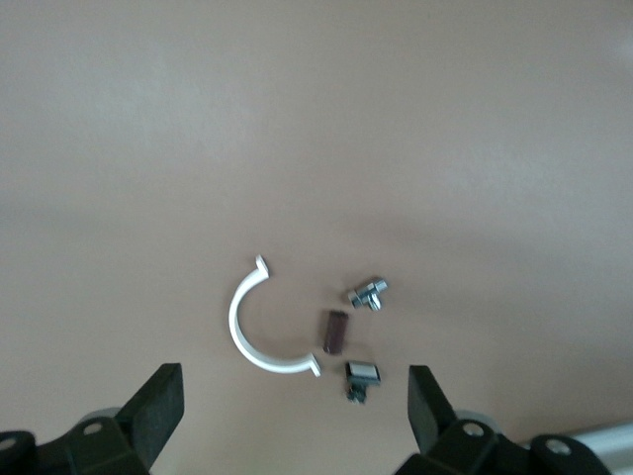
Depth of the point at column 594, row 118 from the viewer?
54.9 cm
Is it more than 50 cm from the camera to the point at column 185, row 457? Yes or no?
yes
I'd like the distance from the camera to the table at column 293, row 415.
61.7 cm
